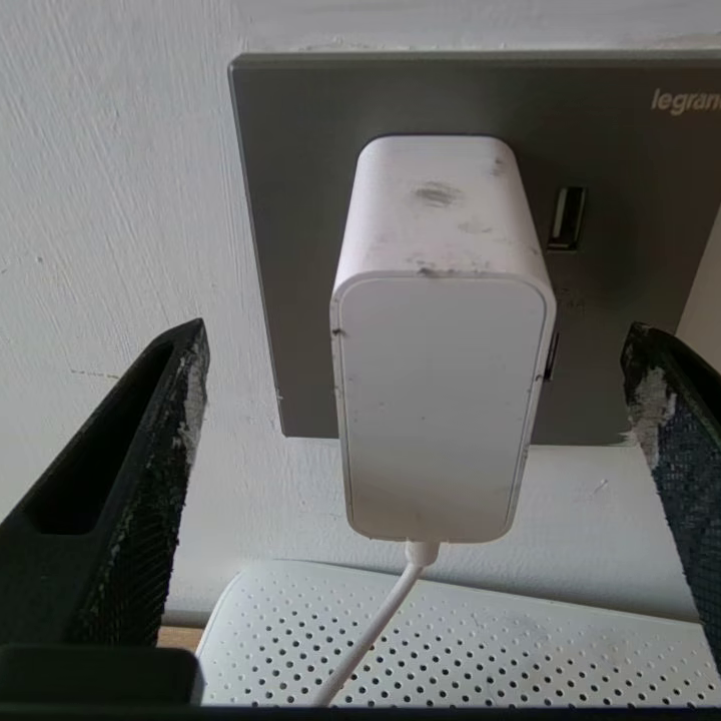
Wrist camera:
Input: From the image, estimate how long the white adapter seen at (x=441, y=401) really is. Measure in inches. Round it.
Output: Approx. 3 in.
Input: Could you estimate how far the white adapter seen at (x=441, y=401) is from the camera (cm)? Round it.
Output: Approx. 9 cm.
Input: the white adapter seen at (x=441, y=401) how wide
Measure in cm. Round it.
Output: Approx. 3 cm.
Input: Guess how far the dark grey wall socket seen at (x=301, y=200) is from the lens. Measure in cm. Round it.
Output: Approx. 12 cm.
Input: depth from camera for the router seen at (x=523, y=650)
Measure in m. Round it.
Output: Approx. 0.20 m.
